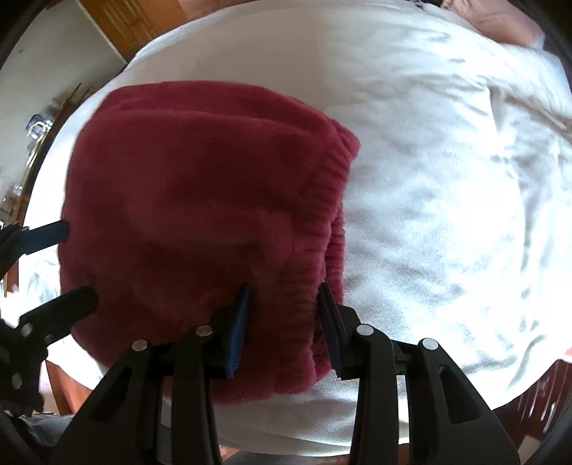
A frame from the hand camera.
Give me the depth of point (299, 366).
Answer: 106mm
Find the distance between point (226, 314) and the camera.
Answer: 91mm
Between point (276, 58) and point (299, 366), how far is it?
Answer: 414mm
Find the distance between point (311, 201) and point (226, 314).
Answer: 75mm
